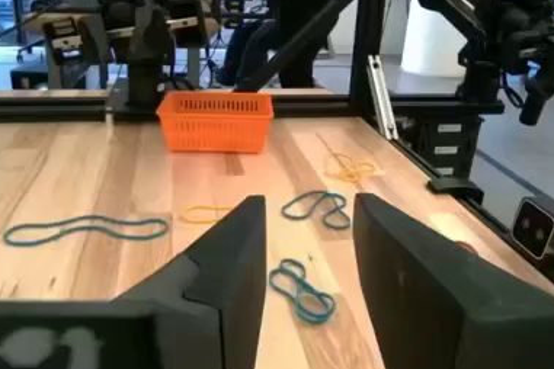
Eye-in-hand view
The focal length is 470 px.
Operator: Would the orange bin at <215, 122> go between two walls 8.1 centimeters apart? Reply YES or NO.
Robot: NO
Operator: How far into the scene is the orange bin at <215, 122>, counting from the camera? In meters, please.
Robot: about 0.620 meters
